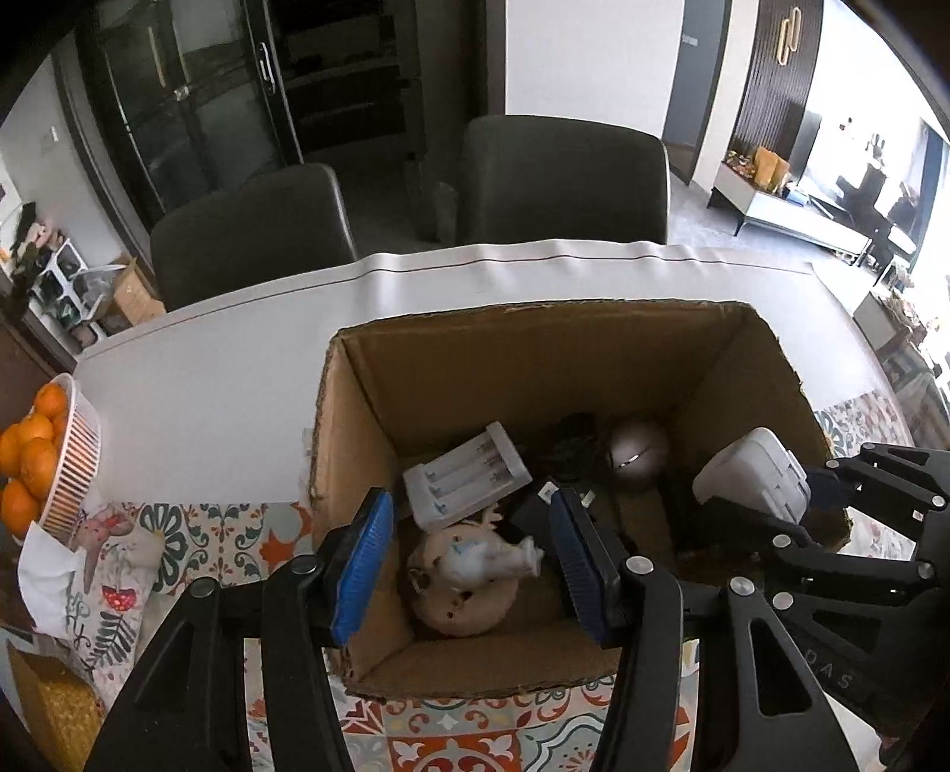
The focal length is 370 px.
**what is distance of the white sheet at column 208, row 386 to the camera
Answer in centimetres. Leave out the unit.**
33.5

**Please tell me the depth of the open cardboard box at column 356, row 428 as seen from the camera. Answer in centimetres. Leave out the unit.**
17.2

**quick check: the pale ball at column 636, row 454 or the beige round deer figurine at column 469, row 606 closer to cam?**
beige round deer figurine

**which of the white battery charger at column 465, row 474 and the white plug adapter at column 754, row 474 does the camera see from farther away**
white battery charger

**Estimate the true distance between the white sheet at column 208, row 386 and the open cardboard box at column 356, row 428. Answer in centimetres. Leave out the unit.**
29.3

